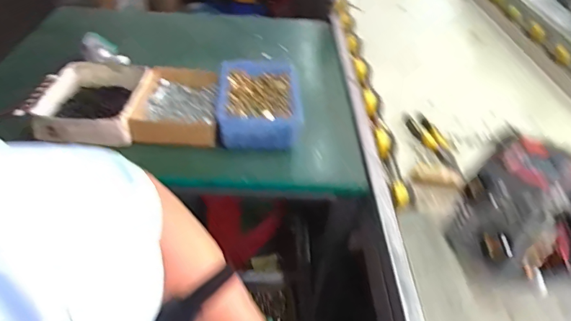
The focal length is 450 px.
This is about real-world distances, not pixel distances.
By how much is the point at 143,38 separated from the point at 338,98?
52.5 cm

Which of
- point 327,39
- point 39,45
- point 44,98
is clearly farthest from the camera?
point 327,39

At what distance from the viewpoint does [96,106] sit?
0.799 meters

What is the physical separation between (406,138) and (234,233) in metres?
0.647

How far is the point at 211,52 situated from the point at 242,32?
92mm

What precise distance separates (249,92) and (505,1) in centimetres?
113.8

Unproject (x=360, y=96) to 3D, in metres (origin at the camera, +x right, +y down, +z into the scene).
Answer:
(0.145, -0.124, 0.868)

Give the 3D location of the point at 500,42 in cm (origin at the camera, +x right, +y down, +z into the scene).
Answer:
(67.4, -37.1, 140.2)

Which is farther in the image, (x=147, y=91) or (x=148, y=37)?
(x=148, y=37)

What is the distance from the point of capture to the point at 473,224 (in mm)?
577

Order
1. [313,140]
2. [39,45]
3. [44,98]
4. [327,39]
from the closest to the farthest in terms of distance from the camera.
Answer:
1. [44,98]
2. [39,45]
3. [327,39]
4. [313,140]

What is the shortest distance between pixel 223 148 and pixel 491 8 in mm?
1228

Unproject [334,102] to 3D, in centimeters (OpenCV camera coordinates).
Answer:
(13.5, -16.1, 124.2)

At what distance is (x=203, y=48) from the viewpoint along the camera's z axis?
1.116 m

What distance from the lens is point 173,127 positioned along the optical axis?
70.5cm

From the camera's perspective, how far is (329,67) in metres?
1.201

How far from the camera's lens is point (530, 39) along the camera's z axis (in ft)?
4.293

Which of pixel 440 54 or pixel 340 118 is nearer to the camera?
pixel 340 118

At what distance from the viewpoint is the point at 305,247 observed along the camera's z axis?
1482mm

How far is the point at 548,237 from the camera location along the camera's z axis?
1.741 ft

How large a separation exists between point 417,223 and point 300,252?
0.882 meters

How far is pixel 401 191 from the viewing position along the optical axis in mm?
702

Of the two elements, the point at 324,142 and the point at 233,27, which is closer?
the point at 233,27
